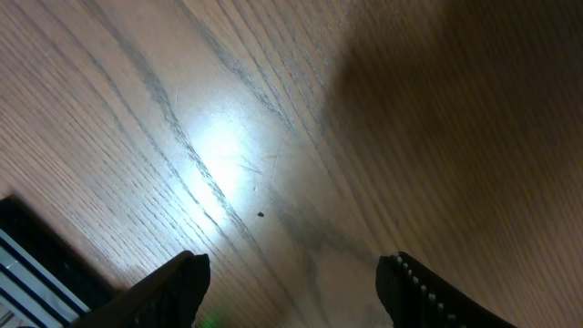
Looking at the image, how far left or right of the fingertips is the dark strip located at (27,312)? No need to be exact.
21 centimetres to the left
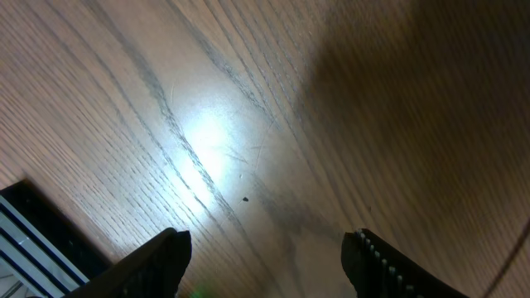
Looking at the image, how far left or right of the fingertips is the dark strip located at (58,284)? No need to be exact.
19 centimetres to the left
